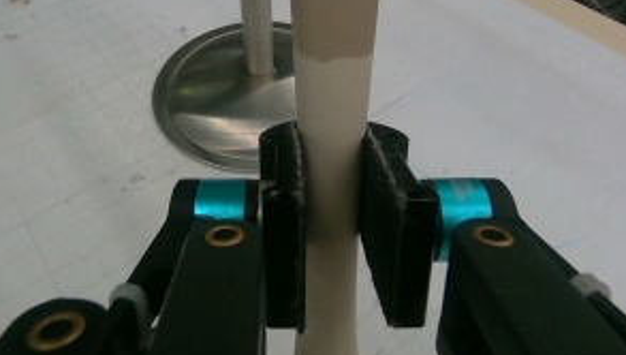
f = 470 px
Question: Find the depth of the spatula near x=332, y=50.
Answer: ~3.2 inches.

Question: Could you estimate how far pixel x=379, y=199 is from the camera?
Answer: ~3.4 inches.

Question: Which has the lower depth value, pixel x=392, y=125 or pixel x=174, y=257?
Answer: Pixel x=174, y=257.

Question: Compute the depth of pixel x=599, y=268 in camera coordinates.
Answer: ~10.0 inches.

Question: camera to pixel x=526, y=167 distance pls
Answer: ~11.4 inches.

